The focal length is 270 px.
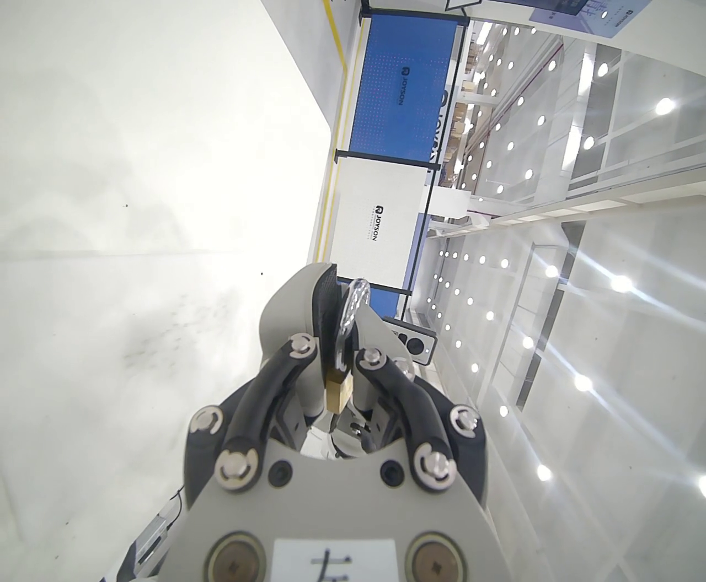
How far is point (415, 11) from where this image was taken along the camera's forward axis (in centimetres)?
232.6

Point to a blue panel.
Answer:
(405, 88)

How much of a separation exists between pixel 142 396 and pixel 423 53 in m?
3.403

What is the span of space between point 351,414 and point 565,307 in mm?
5845

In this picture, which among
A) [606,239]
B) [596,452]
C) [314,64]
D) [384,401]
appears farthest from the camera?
[606,239]

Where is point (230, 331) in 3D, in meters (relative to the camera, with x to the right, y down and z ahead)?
(-0.158, 0.057, 0.368)

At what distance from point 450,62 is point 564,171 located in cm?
338.3

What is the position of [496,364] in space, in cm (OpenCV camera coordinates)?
(332.0, 159.7, 562.1)

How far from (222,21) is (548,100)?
22.389 ft

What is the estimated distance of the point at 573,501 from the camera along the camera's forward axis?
12.149ft

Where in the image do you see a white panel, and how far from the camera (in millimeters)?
(380,224), 2972 millimeters

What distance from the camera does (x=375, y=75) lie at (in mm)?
2577

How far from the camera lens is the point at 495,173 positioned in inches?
240.07

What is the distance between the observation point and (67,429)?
0.170 m

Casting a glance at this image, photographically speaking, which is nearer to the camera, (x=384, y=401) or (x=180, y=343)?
(x=384, y=401)

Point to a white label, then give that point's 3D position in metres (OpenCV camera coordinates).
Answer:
(333, 560), at (-0.002, 0.051, 0.047)

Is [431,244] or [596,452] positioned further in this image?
[431,244]

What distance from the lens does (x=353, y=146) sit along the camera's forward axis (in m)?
2.819

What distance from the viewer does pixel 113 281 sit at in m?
0.183

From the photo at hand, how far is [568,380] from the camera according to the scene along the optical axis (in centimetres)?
425.3
